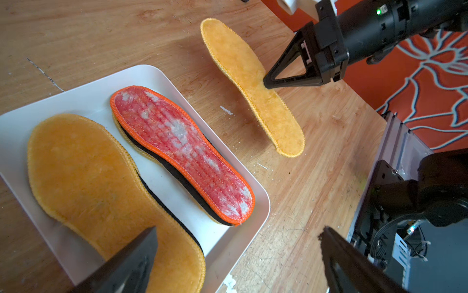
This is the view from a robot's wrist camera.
Operator: Estimate the true distance between the mottled red-white insole at [160, 125] and the white tray at [225, 242].
Robot: 16.9 centimetres.
Operator: need width of the mottled red-white insole at [160, 125]
Robot: 5.6 centimetres.
Operator: Let me know the length of the mottled red-white insole at [160, 125].
Robot: 23.6 centimetres.
